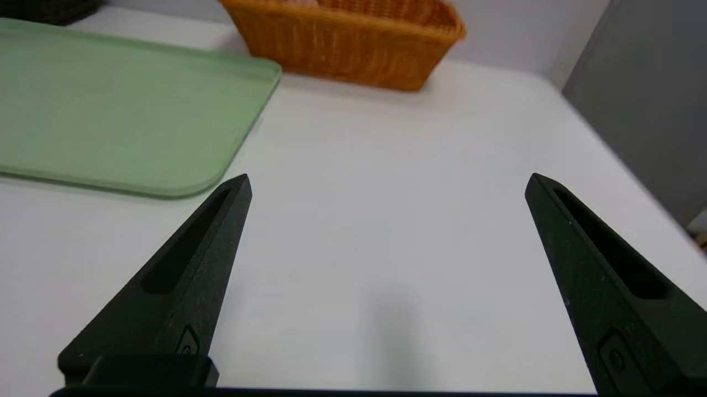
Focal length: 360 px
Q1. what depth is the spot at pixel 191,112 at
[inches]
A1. The depth is 13.8 in.

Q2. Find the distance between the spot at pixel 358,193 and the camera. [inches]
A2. 11.7 in.

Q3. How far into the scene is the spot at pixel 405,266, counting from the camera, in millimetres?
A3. The spot at pixel 405,266 sits about 246 mm away.

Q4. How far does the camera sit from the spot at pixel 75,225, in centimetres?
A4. The camera is 23.1 cm from the spot at pixel 75,225.

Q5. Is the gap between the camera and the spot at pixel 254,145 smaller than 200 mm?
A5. no

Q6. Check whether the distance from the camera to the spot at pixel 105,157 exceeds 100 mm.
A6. yes

